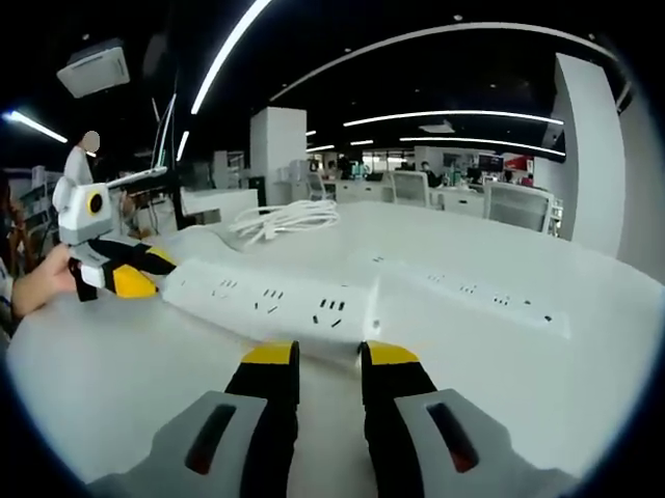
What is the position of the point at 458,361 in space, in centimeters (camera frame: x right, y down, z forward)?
(9.5, 8.6, 12.8)

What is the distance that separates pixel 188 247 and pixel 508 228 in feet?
2.733

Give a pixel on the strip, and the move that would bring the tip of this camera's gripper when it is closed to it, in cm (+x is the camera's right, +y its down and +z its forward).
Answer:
(272, 303), offset (-5.5, -1.3, 2.8)

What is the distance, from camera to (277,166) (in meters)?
4.498

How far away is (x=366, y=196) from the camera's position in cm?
278.0

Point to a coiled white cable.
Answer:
(286, 220)

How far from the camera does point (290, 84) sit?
10.832 feet

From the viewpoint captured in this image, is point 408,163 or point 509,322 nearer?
point 509,322

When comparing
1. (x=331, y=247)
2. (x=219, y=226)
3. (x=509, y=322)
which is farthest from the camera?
(x=219, y=226)

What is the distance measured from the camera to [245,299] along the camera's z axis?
0.161 m

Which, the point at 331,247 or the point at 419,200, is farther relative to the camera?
the point at 419,200

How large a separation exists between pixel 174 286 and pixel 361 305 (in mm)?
180

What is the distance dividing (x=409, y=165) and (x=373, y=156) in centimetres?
92.3

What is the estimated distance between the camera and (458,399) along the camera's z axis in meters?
0.051

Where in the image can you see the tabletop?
(114,363)

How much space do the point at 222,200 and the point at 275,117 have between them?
11.117 feet

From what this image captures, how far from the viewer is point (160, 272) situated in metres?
0.191

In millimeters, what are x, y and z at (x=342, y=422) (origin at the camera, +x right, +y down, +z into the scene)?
(6, 98, 93)

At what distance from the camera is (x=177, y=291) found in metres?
0.174

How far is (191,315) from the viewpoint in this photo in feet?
0.574
